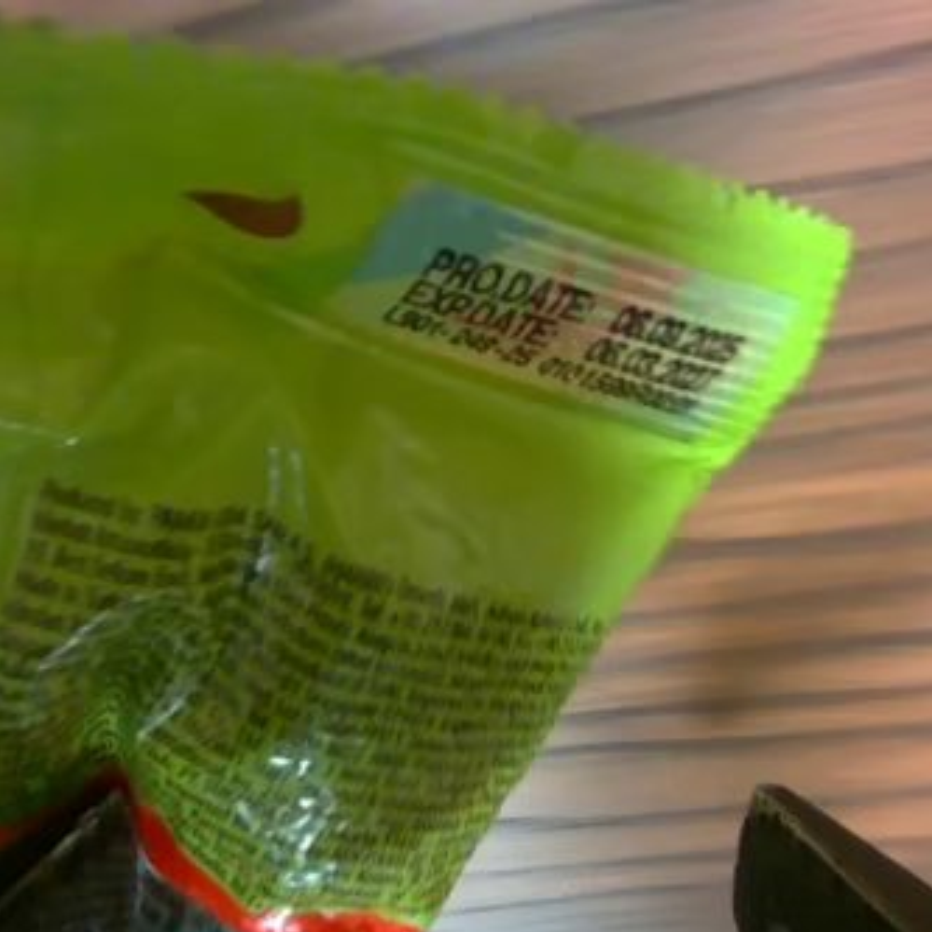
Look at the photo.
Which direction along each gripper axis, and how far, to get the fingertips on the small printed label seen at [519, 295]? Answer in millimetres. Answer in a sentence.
The move is 8 mm to the right, 53 mm up and 12 mm forward.

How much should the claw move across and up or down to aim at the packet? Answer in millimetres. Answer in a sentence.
Move 26 mm to the left and 45 mm up.

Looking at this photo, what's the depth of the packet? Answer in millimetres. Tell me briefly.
84 mm, roughly.

